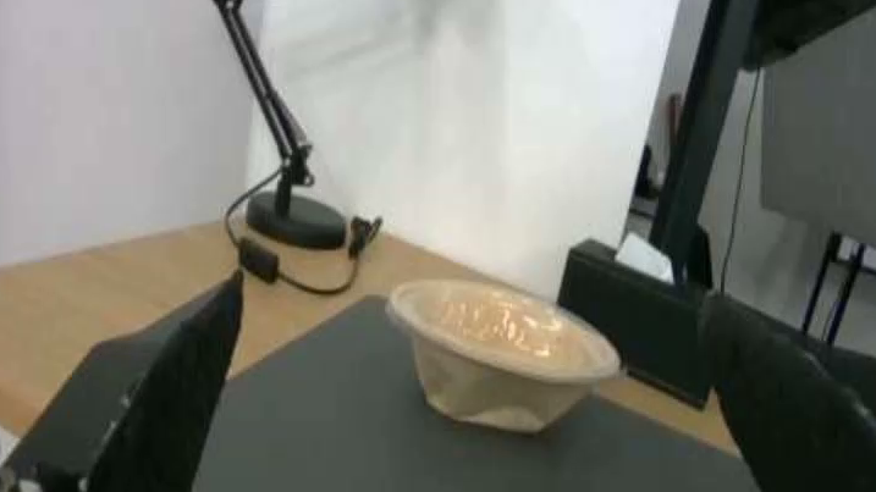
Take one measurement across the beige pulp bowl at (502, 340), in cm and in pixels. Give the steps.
Real span ≈ 12.0 cm
Endpoints: (485, 424), (512, 292)
Apparent span = √((512 - 485)² + (424 - 292)²) = 135 px
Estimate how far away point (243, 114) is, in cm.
116.1
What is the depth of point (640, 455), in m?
0.569
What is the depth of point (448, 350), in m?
0.479
